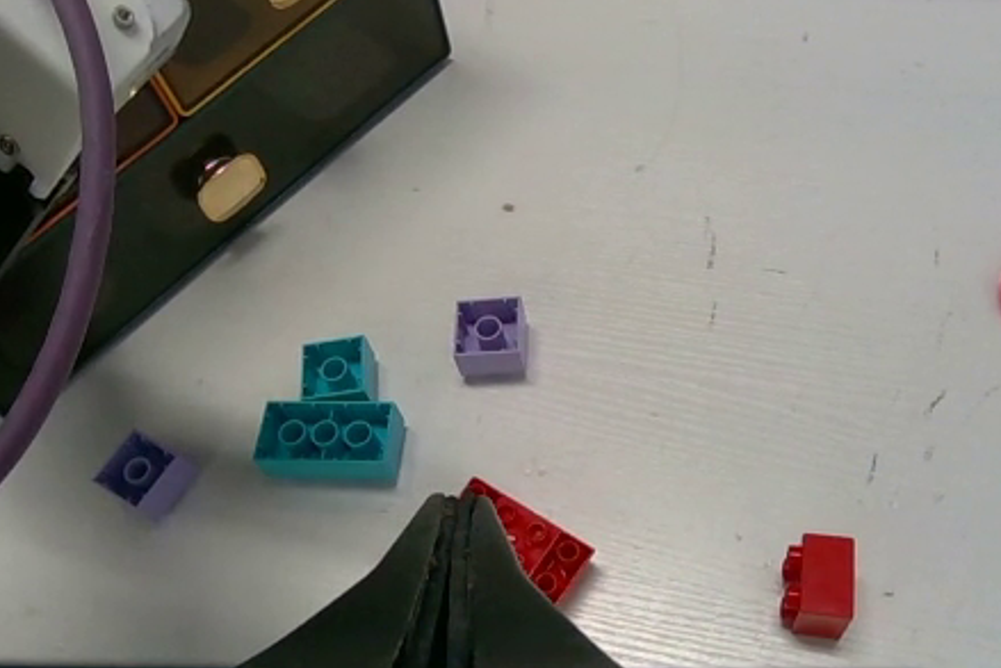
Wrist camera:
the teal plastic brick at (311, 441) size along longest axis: 69 millimetres
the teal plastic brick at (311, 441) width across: 36 millimetres
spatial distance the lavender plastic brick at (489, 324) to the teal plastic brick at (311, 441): 100 millimetres
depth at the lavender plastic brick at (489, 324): 429 millimetres
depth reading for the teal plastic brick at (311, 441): 419 millimetres
